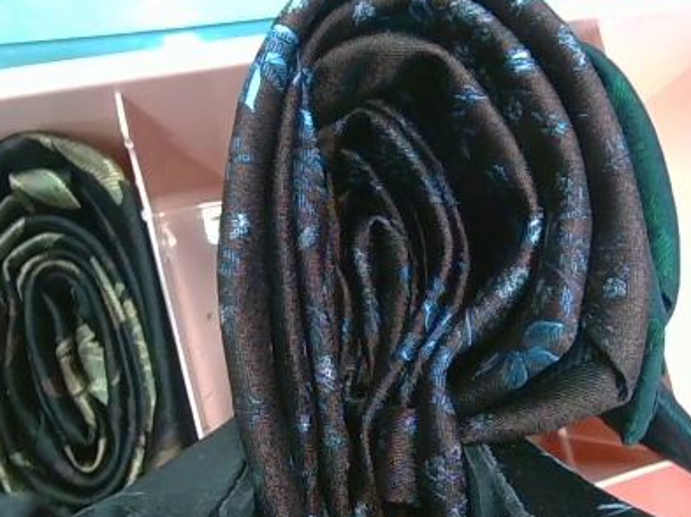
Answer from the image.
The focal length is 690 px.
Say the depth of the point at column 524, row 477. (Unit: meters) 0.085 meters
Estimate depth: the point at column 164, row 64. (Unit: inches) 5.8 inches
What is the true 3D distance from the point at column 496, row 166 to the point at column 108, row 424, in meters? 0.123 meters
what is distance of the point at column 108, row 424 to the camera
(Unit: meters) 0.175 meters
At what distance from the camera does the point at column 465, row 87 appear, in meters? 0.101 meters
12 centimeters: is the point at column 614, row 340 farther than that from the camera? no
